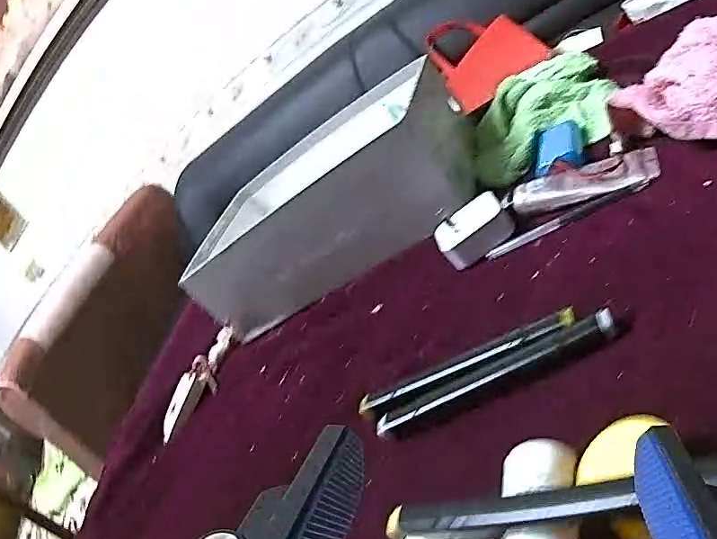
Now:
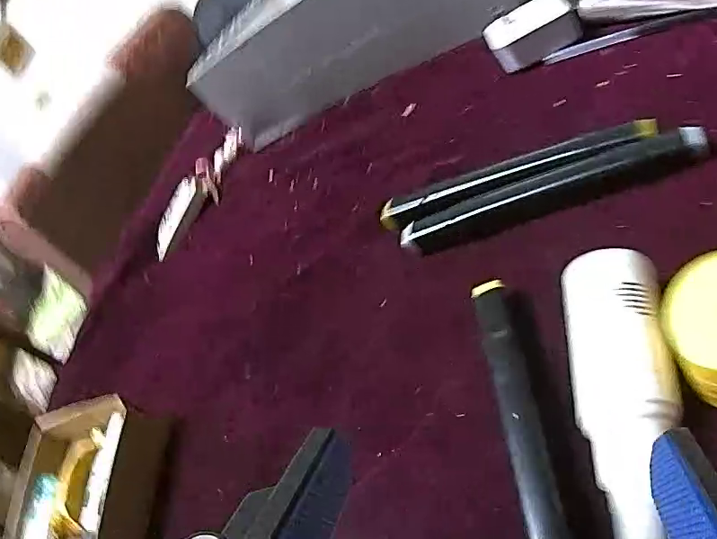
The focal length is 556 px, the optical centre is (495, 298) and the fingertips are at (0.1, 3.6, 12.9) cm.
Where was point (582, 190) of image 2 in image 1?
[522, 376]
